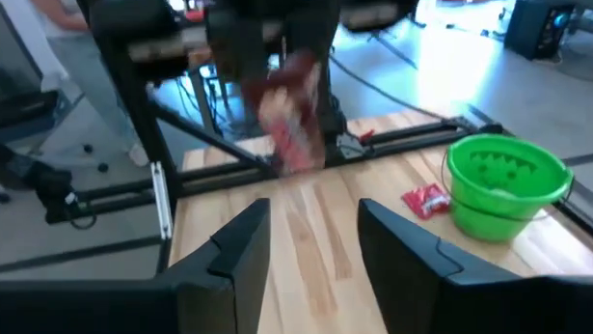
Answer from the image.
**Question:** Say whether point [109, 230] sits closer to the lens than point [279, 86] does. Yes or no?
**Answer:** no

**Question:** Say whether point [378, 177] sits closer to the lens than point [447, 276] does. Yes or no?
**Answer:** no

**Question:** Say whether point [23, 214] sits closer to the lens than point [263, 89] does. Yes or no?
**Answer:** no

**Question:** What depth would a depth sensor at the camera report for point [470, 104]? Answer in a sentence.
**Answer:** That's 98.6 inches.

